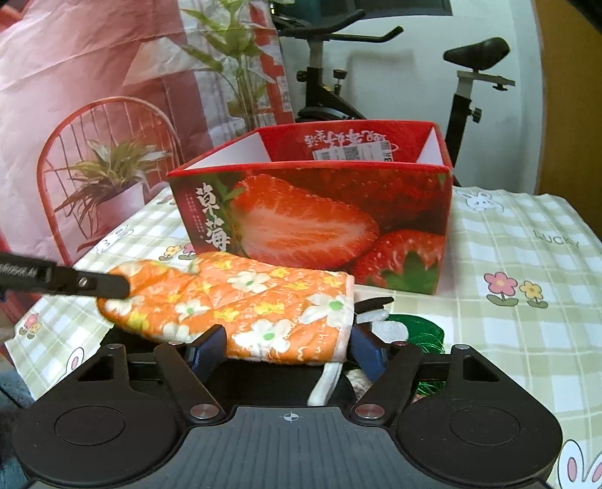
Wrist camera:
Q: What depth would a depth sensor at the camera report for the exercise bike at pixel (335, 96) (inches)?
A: 38.2 inches.
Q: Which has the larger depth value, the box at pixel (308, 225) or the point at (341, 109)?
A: The point at (341, 109).
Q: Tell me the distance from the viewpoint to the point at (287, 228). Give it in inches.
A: 11.1 inches.
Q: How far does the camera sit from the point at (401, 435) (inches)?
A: 1.9 inches.
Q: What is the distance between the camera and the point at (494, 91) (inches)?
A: 29.8 inches.
